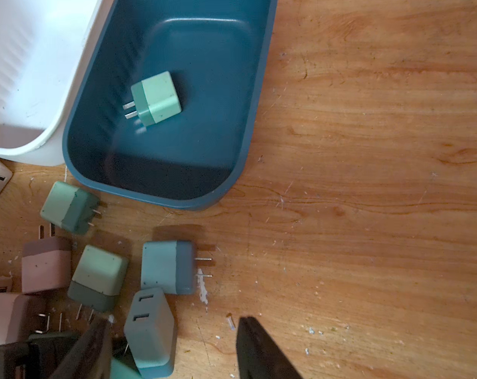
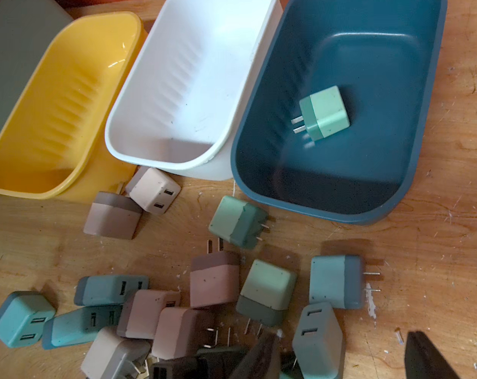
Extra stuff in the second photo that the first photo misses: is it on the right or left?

Left

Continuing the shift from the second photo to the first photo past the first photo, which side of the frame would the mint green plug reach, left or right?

Left

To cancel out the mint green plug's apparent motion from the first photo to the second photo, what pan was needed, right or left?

Right

